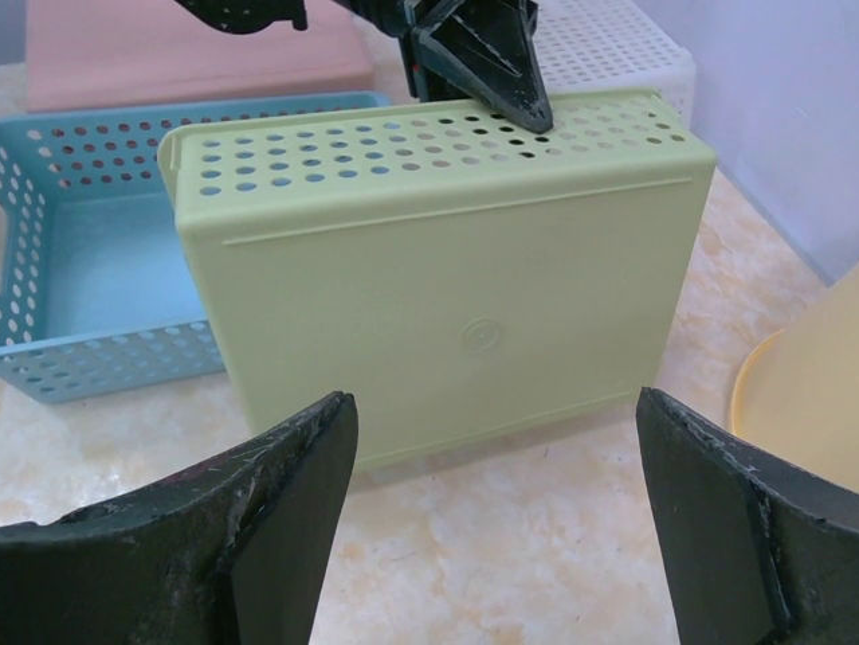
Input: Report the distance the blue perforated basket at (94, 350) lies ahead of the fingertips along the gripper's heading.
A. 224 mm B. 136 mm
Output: B.
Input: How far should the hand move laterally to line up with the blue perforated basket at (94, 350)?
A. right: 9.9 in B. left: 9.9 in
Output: B.
